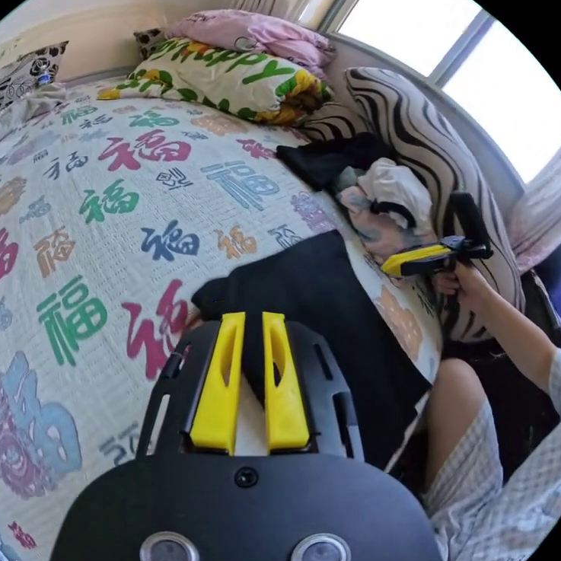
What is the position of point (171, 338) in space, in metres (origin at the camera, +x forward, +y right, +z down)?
(0.267, -0.152, 0.079)

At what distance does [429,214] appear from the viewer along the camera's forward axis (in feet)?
1.82

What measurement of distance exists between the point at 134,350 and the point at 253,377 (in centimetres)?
17.0

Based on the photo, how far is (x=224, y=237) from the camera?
15.63 inches

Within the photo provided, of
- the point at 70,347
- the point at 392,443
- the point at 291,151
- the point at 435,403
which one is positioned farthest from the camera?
the point at 291,151

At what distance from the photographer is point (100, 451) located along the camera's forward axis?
14.8cm

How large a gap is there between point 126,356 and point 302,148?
838 mm

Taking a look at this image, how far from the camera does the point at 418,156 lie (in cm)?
57.1

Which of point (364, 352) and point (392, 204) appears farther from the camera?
point (392, 204)

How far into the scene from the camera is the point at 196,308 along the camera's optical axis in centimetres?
30.3

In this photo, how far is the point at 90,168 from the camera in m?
0.35

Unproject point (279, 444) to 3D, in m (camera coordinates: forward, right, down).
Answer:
(0.055, 0.001, 0.051)

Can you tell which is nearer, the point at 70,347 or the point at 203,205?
the point at 70,347

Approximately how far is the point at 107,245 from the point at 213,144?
0.47 m

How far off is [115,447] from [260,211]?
0.51 m

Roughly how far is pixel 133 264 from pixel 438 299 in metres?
0.81

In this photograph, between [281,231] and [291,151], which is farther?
[291,151]

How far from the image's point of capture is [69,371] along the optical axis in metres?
0.18

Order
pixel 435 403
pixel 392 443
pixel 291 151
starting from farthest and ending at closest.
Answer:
1. pixel 291 151
2. pixel 435 403
3. pixel 392 443

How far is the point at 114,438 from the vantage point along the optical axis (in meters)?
0.17

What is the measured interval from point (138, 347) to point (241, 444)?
19.6 centimetres

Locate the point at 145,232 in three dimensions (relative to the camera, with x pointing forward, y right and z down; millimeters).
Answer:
(328, -233, -92)

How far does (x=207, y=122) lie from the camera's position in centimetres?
66.6
